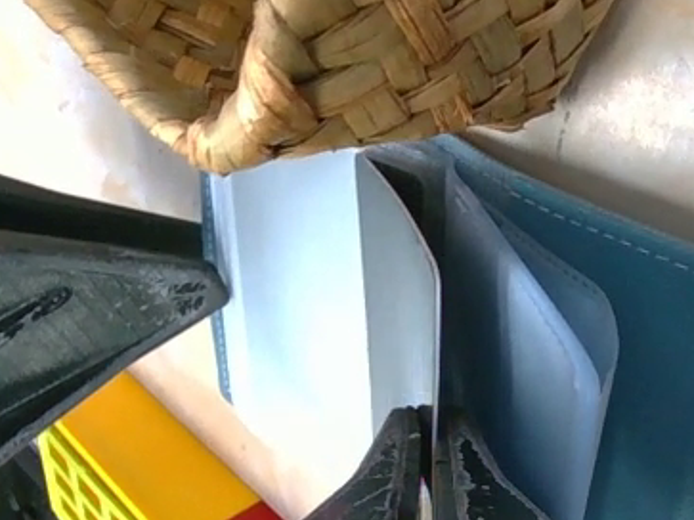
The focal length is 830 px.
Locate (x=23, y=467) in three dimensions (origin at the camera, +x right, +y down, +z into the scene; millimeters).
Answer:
(-170, 111, 458)

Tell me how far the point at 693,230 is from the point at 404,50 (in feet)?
0.187

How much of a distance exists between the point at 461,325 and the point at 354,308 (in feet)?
0.113

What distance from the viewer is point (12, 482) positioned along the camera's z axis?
470 mm

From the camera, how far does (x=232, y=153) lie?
0.090m

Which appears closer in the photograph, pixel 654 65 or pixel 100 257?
pixel 654 65

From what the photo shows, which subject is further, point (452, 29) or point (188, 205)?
point (188, 205)

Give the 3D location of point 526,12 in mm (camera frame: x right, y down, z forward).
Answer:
(21, -29, 95)

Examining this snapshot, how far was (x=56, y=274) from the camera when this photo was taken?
198 mm

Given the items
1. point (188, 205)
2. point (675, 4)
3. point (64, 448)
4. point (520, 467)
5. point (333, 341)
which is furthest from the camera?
point (64, 448)

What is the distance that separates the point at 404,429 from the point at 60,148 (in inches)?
8.26

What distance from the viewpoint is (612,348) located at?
0.406 feet

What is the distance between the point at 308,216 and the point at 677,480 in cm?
9.0

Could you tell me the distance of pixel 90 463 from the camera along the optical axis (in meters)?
0.283

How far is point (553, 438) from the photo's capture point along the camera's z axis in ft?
0.413

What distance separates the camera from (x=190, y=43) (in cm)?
12.1

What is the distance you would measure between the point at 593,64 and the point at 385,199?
0.047 metres

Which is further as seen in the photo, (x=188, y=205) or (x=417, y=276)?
(x=188, y=205)

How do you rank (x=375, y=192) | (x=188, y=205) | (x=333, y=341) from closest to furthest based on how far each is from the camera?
(x=375, y=192) → (x=333, y=341) → (x=188, y=205)

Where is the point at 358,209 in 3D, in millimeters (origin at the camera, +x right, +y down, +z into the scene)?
(3, -10, 162)

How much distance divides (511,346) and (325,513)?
0.160 ft

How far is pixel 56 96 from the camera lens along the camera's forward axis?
0.927 ft

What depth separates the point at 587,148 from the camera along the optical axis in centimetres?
12.9
